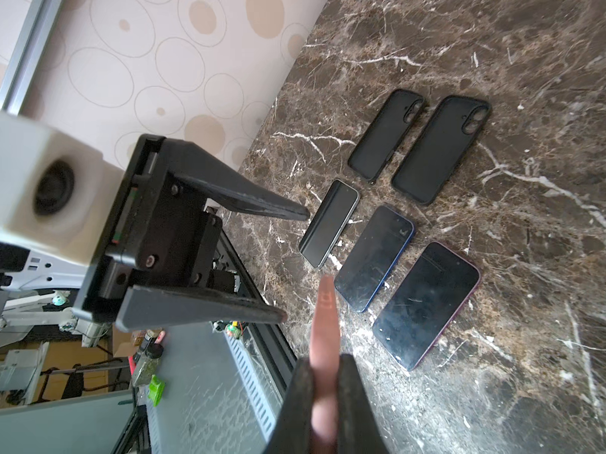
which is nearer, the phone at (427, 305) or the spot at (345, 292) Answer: phone at (427, 305)
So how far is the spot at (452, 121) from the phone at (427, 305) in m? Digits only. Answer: 0.241
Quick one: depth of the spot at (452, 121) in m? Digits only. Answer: 0.341
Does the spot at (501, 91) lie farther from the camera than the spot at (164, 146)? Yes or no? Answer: yes
